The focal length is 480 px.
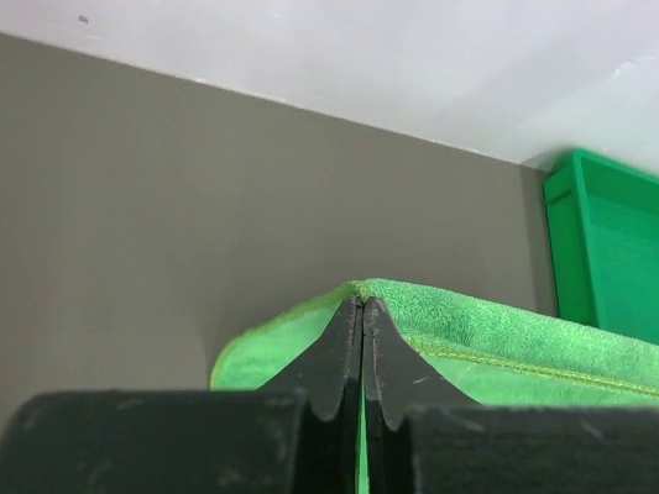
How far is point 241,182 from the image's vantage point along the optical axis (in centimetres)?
41.9

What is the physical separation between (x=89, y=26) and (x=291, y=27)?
0.504 feet

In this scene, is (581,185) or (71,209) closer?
(71,209)

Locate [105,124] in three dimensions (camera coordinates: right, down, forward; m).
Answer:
(-0.176, -0.097, 0.389)

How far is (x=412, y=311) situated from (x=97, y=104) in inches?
13.28

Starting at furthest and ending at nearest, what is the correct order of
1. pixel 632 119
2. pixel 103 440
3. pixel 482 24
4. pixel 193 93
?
pixel 632 119
pixel 193 93
pixel 482 24
pixel 103 440

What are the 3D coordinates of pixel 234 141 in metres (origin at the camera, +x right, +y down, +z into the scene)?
(-0.083, -0.092, 0.428)

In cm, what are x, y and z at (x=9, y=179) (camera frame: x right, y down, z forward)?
(-22.4, -4.7, 34.9)

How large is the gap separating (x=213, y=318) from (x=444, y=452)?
35.7 centimetres

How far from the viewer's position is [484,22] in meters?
0.370

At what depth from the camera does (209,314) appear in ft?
1.222

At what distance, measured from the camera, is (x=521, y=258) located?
52.0cm

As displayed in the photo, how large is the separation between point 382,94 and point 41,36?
28.2 cm

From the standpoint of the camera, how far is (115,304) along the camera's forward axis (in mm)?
350

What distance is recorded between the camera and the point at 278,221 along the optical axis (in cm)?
42.0

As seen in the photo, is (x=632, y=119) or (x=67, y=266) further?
(x=632, y=119)

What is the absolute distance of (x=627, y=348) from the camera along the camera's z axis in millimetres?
223

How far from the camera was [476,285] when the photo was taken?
1.583 ft

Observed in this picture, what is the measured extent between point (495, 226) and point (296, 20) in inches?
11.69

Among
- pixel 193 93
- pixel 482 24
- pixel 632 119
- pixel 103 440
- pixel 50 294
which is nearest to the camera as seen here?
pixel 103 440

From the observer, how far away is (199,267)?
0.381 m

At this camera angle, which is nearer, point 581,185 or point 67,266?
point 67,266

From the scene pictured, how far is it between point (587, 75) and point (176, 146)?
0.370 metres
